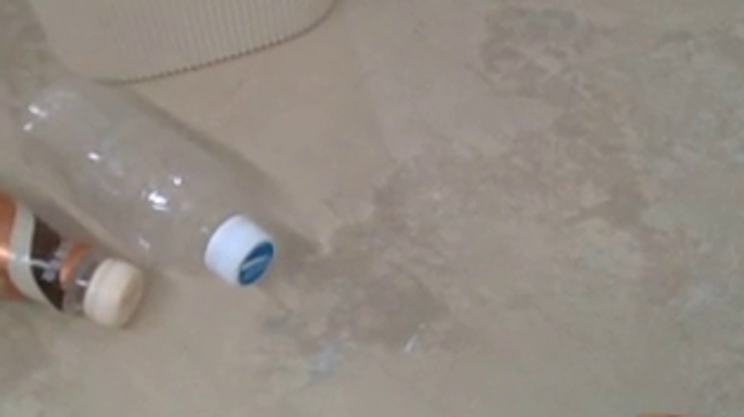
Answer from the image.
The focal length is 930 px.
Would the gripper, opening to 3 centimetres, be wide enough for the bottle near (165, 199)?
no
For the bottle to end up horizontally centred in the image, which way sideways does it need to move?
right
